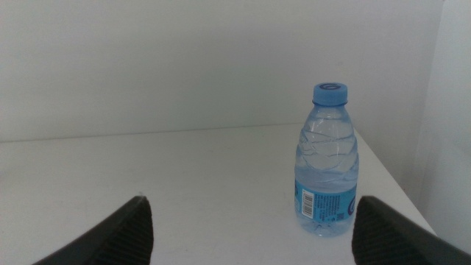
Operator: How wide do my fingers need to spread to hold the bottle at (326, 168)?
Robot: 6.3 centimetres
